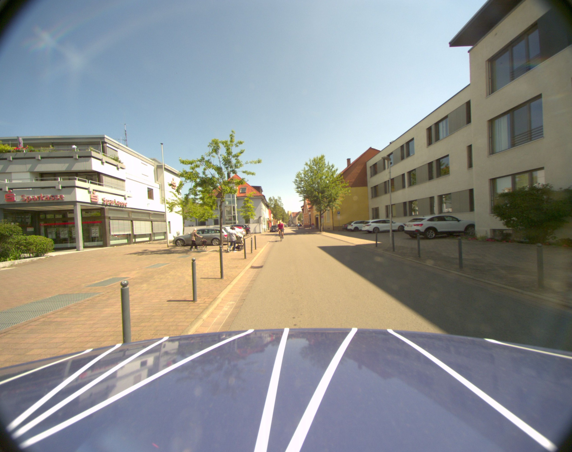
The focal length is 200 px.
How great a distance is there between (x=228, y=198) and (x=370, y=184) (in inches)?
995

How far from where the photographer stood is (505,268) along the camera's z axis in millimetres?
6036

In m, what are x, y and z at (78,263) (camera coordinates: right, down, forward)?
(-10.50, 1.80, 10.13)

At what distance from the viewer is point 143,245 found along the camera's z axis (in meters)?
17.9

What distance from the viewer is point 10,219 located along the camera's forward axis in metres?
17.7

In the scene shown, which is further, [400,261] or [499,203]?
[499,203]

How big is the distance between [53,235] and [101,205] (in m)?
4.87

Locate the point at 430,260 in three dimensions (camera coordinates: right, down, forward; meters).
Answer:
(5.53, 1.23, 7.72)

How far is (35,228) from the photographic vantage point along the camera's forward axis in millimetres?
15754

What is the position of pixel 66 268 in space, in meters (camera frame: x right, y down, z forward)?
(-10.07, 1.81, 9.16)

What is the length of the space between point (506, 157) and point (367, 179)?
23.0 meters

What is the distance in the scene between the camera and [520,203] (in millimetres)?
8150

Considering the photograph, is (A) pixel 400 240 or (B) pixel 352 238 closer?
(A) pixel 400 240

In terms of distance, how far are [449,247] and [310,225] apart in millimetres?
49491

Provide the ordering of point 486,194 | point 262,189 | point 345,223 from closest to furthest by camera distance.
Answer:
1. point 486,194
2. point 345,223
3. point 262,189

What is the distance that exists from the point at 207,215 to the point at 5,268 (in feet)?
46.5

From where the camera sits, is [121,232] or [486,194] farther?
[121,232]

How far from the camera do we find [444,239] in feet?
43.9

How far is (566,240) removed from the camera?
27.1 feet

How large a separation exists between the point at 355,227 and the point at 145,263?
23.4m

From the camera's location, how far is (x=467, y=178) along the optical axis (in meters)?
15.3

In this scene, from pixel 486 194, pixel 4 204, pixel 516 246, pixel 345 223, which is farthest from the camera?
pixel 345 223

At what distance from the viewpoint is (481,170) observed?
11.6 meters
